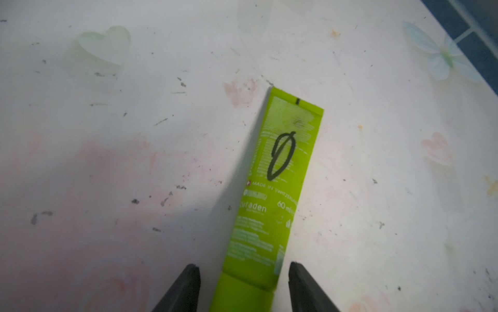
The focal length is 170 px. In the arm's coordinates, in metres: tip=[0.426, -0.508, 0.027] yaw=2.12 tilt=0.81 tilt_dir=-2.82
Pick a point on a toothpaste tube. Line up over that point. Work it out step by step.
Toothpaste tube: at (277, 173)
Where the gripper would land: (244, 263)
Gap right in the picture ≈ 0.023 m
Gap up in the picture ≈ 0.048 m
Picture right, in the arm's axes = (cos(yaw), sin(yaw)) = (cos(2.12), sin(2.12)) = (-0.522, 0.853)
Picture up, in the arm's axes = (-sin(yaw), cos(yaw)) = (-0.853, -0.522)
Move = gap right · picture right + gap up · picture up = 0.023 · (-0.522, 0.853) + 0.048 · (-0.853, -0.522) = (-0.053, -0.005) m
Target = tip + move = (0.426, -0.508) + (-0.053, -0.005) = (0.373, -0.513) m
Length of the move = √((-0.053)² + (-0.005)²) = 0.053 m
Already lined up (within 0.02 m)? 0.053 ≥ 0.02, so no
